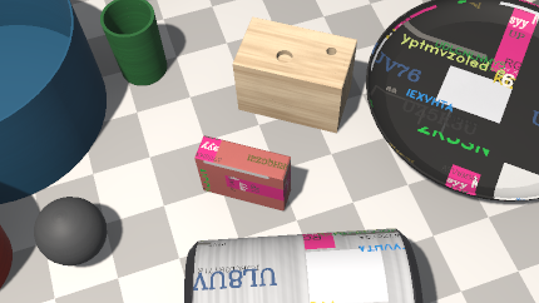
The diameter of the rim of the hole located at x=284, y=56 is 0.4 inches.
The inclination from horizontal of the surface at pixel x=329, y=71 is 0 deg.
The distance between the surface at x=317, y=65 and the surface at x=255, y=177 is 3.2 inches.
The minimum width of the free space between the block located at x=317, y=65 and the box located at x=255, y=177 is 1.9 inches.
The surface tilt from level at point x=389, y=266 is 9 deg.
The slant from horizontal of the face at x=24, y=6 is 89 deg.
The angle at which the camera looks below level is 59 deg.
